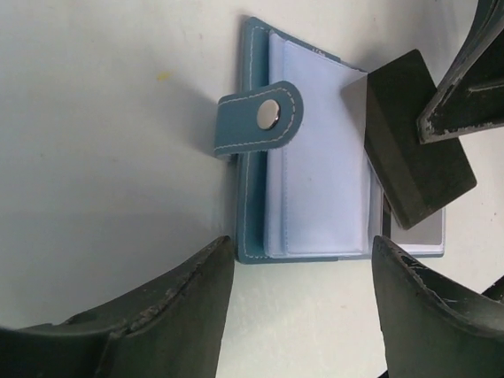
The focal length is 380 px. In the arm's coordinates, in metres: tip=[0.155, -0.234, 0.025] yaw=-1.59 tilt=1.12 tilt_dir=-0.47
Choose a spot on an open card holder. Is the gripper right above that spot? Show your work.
Open card holder: pixel (317, 194)
Spot straight below the gripper: (280, 244)
Error right in the image ≈ 0.022 m
Error up in the image ≈ 0.021 m
Image right, in the arm's axes = (cos(yaw), sin(yaw)) = (cos(-1.59), sin(-1.59)) = (-0.019, -1.000)
Image up, in the arm's axes = (-sin(yaw), cos(yaw)) = (1.000, -0.019)
Move = error right * image right + error up * image up = 0.022 * (-0.019, -1.000) + 0.021 * (1.000, -0.019) = (0.021, -0.022) m
New position = tip + move = (0.155, -0.234) + (0.021, -0.022) = (0.176, -0.256) m
Length of the move = sqrt(0.021^2 + (-0.022)^2) = 0.030 m
Lined up (within 0.02 m)? 0.030 >= 0.02, so no
